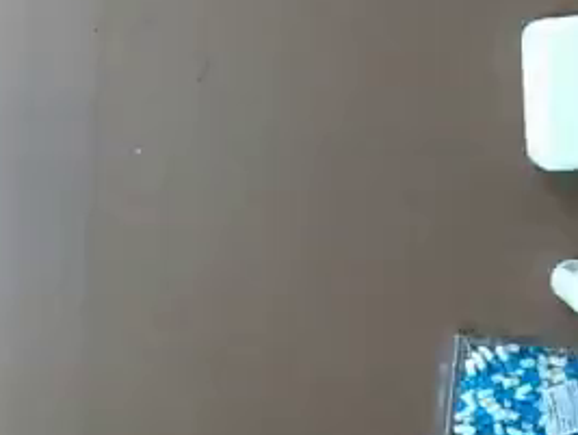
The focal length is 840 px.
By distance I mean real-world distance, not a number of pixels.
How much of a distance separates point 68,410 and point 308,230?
23.6cm

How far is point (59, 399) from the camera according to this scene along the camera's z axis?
0.66 meters

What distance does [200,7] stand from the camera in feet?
1.98

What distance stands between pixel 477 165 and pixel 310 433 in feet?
0.80

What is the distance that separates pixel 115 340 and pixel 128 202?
11.0 cm

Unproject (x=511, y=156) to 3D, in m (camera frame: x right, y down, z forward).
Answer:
(0.165, -0.046, 0.637)

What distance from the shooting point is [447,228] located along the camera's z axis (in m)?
0.65

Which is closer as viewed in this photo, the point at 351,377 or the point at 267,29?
the point at 267,29

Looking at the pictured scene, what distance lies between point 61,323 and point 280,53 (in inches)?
10.48

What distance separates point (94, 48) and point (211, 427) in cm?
30.7

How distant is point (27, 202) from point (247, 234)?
0.555 feet

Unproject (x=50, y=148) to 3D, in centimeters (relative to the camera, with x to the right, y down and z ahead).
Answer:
(-17.9, -5.2, 61.7)

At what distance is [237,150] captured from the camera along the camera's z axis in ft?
2.05

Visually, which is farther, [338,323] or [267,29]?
[338,323]

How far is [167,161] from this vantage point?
624mm

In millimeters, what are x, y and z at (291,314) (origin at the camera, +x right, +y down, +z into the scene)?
(0, 74, 652)

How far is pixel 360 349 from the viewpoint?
2.167 feet

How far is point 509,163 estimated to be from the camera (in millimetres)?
638

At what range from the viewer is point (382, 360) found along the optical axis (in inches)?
26.11

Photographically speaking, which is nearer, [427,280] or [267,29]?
[267,29]

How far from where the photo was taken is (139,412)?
26.05 inches
